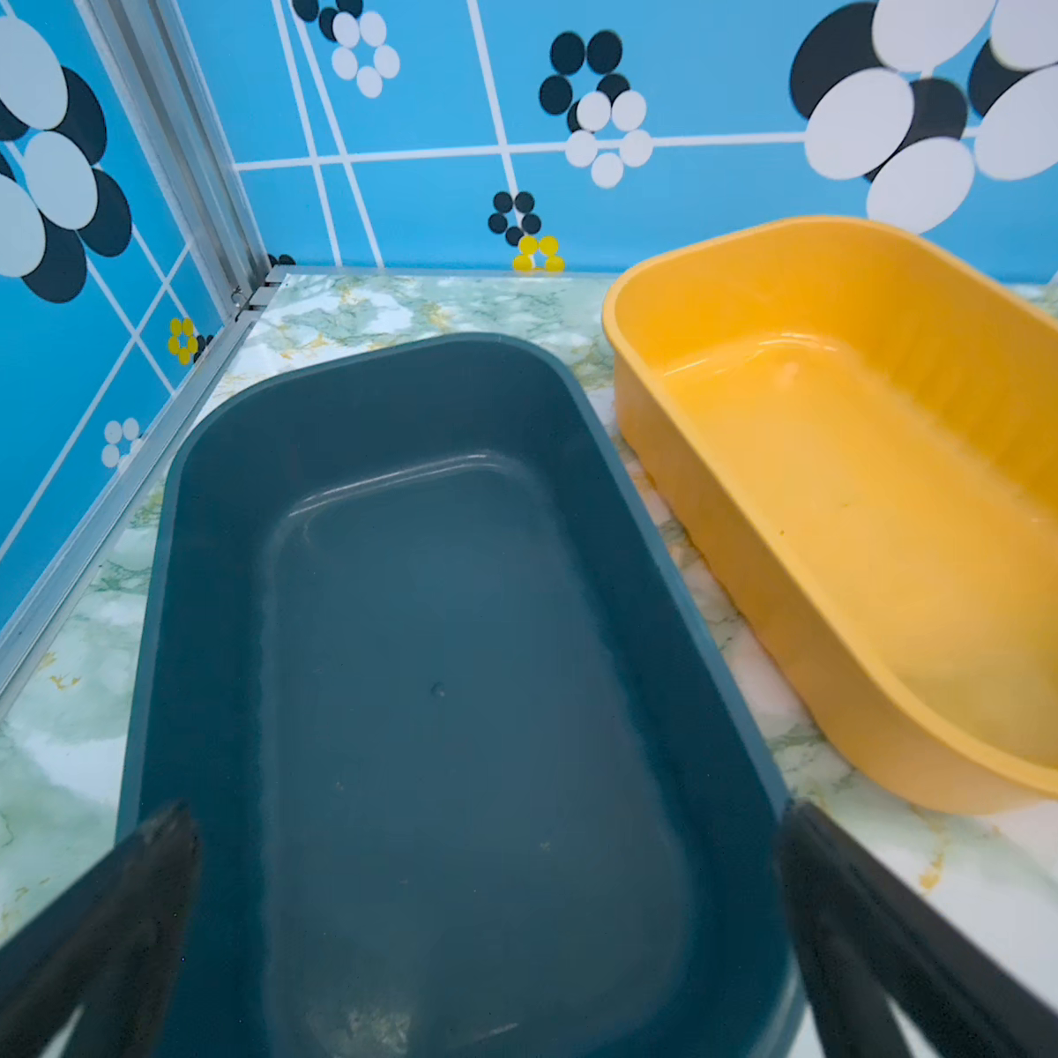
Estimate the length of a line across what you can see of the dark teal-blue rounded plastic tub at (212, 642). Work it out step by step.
Physical size: about 17.1 cm
Edges: (134, 695), (740, 695)
Size in pixels = 740 - 134 = 606 px
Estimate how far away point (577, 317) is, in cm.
37.7
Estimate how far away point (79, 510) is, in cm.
36.6
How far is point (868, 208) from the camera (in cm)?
38.1
